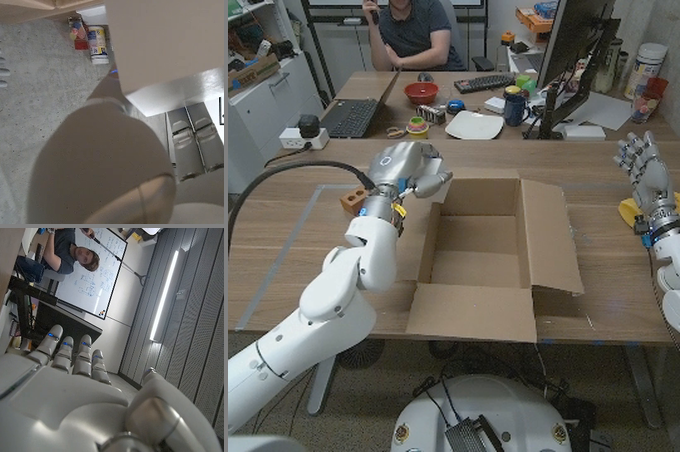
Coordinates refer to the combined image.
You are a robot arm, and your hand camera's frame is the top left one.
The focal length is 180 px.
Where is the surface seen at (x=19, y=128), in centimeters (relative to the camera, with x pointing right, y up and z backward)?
(-38.7, -7.4, -100.4)

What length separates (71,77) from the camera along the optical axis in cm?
125.3

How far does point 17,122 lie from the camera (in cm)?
100.0

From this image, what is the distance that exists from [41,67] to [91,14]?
40.5 cm

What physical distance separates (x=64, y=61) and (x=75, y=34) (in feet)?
0.554

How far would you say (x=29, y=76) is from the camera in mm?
1056

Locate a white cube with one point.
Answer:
(176, 33)

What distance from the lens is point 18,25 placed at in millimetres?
1027

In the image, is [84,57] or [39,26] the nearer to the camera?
[39,26]

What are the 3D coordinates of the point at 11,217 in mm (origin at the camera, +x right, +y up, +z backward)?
(-406, -424, -956)

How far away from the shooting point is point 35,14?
82.4 centimetres

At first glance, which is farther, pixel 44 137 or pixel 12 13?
pixel 44 137

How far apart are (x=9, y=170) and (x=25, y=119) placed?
0.699 ft

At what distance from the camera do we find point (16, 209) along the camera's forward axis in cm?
97.2

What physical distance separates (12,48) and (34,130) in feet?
1.153

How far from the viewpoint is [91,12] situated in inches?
32.41

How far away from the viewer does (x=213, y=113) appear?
81.52 inches

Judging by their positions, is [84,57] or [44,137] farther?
[84,57]
